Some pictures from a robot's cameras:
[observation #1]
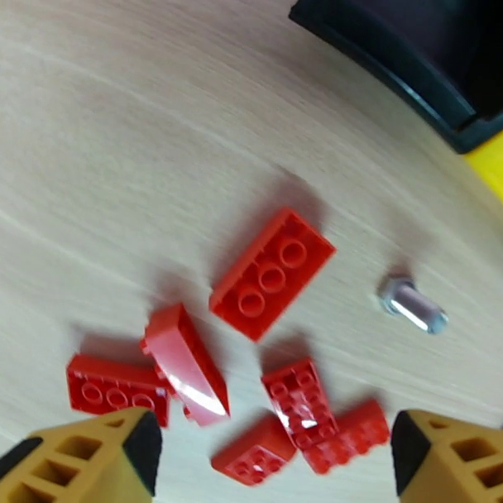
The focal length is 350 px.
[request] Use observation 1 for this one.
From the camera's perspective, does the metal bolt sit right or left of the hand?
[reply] Right
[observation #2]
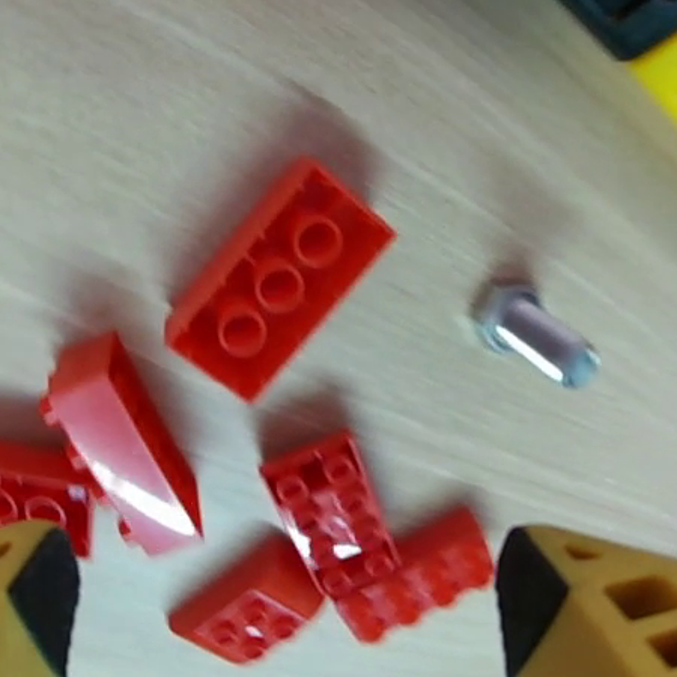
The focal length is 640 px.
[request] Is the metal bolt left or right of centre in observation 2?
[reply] Right
